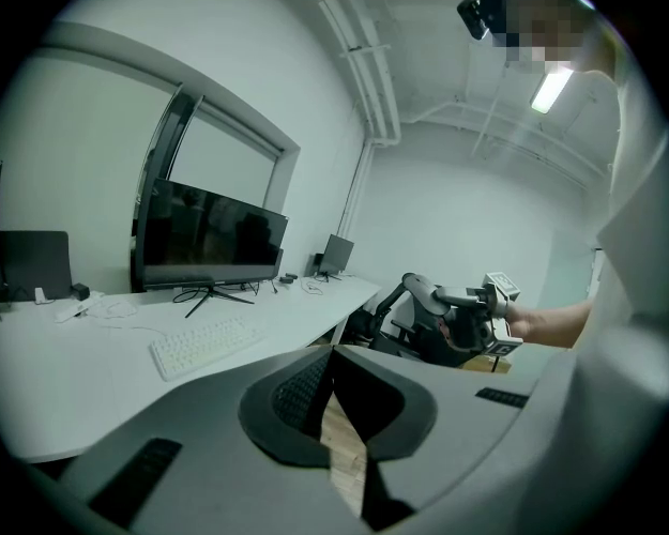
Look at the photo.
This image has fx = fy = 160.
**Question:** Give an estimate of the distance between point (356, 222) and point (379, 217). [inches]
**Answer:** About 12.7 in apart.

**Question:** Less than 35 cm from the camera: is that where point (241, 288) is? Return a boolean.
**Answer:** false

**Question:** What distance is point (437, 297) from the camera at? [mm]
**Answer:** 262 mm from the camera.

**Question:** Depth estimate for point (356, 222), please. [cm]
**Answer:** 225.4 cm from the camera.

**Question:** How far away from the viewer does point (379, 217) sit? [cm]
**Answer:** It's about 213.3 cm away.

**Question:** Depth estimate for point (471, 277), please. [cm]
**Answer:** Around 170.9 cm.

